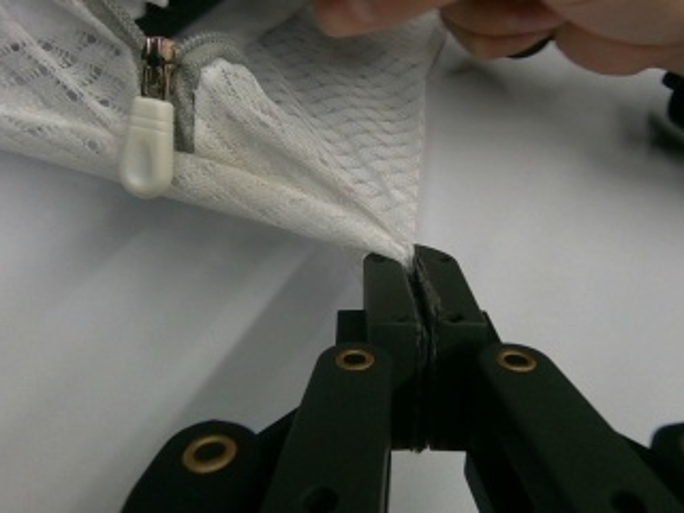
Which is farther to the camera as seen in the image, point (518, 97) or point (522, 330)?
point (518, 97)

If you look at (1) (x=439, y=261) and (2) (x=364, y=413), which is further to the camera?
(1) (x=439, y=261)

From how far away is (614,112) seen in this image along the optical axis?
0.682 ft

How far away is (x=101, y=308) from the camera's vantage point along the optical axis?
0.408 feet

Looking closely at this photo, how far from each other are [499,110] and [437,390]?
150mm

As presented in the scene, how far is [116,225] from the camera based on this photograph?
0.136 meters

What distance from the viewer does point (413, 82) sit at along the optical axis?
18.7 cm

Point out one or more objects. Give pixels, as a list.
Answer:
- mesh laundry bag (319, 182)

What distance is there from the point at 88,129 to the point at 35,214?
0.031 metres

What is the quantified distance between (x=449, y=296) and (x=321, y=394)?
3.3 centimetres

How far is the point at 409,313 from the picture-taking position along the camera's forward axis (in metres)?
0.080

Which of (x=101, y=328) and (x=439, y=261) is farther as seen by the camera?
(x=101, y=328)

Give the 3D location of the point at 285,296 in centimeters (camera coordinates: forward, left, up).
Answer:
(13.6, 1.6, -1.2)

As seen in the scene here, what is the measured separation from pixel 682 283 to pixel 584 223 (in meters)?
0.045

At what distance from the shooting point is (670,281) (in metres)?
0.170

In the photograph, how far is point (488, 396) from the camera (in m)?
0.066

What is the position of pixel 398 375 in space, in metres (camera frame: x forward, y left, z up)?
(0.078, -0.010, -0.020)

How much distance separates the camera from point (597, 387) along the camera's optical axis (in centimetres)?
14.3
